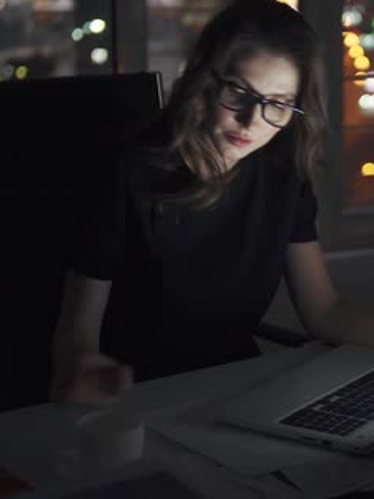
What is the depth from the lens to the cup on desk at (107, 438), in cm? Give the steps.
Edge pixels: (77, 438), (145, 438)
Physical size across the view ≈ 7.0 cm
Apparent size = 145 - 77 = 68 px
Focal length ≈ 1100 px
Depth = focal length × physical size / apparent size = 1100 × 7.0 / 68 = 113.2 cm
